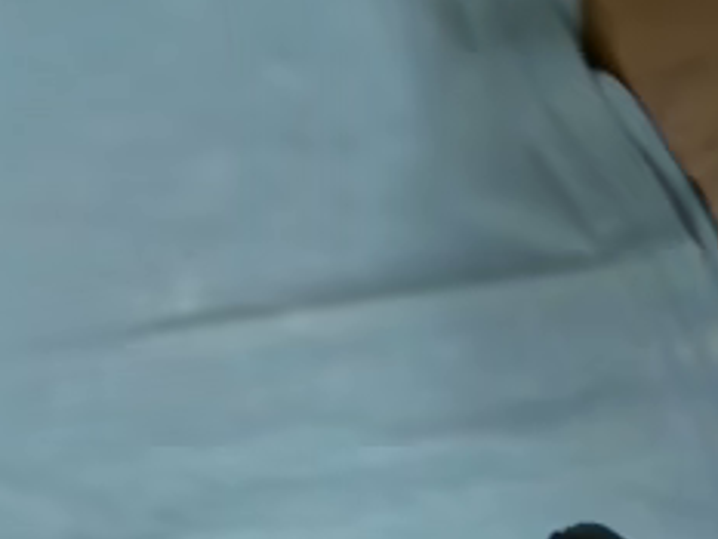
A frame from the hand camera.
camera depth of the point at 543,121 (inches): 8.3
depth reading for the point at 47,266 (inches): 10.5
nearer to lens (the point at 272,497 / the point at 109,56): point at 109,56
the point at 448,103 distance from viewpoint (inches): 8.4
